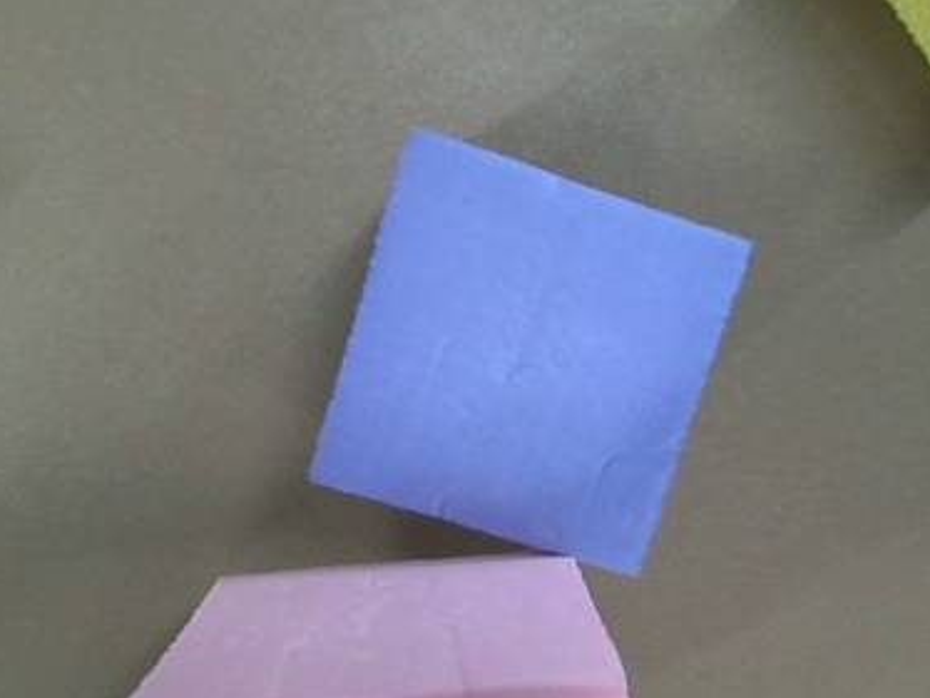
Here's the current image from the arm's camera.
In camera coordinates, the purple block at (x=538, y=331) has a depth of 154 mm.
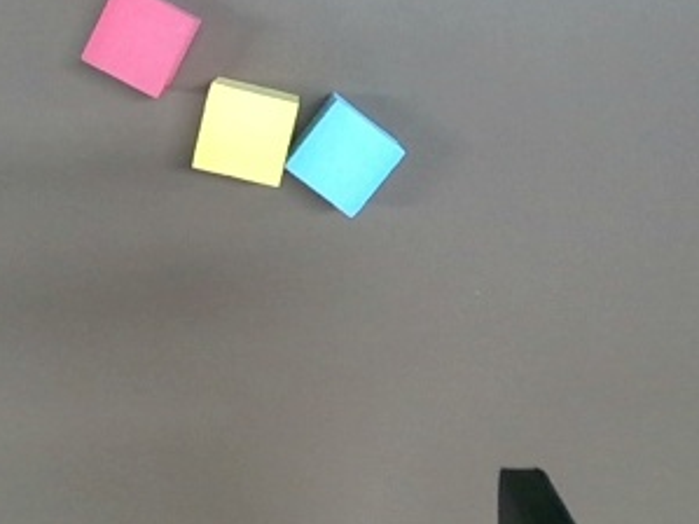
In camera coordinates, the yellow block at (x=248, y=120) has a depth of 619 mm.
